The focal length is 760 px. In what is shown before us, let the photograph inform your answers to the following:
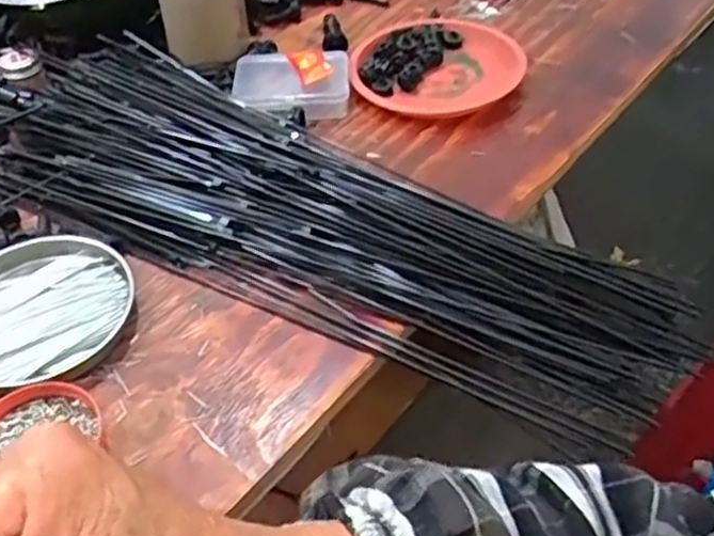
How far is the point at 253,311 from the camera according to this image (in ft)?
1.744

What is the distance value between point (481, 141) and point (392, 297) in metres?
0.203

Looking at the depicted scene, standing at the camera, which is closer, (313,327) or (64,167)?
(313,327)

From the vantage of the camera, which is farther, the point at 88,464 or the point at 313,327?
the point at 313,327

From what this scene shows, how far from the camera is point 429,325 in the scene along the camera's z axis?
0.507 m

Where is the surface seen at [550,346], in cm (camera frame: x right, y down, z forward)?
(12.1, 4.9, 49.0)

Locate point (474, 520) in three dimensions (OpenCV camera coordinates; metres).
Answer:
(0.038, 0.081, 0.248)

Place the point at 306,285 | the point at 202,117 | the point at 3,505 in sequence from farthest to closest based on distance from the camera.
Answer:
1. the point at 202,117
2. the point at 306,285
3. the point at 3,505

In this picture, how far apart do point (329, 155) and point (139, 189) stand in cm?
15.2

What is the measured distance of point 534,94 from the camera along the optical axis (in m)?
0.685

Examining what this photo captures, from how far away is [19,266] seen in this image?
0.568 metres

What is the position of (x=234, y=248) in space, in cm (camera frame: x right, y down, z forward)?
(-9.0, -1.5, 55.8)

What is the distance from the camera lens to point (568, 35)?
0.745 meters

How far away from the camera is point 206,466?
44.7 centimetres

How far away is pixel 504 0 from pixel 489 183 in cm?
30.1

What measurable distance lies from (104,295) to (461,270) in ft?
0.817

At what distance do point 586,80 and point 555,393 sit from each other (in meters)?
0.352

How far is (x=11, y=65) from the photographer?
0.717 metres

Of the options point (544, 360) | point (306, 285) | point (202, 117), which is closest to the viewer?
point (544, 360)

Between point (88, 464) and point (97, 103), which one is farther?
point (97, 103)

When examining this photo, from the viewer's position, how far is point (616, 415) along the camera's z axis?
0.463 m

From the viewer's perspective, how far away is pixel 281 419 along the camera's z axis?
47.1 cm

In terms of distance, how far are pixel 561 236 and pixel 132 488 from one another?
149.1 cm
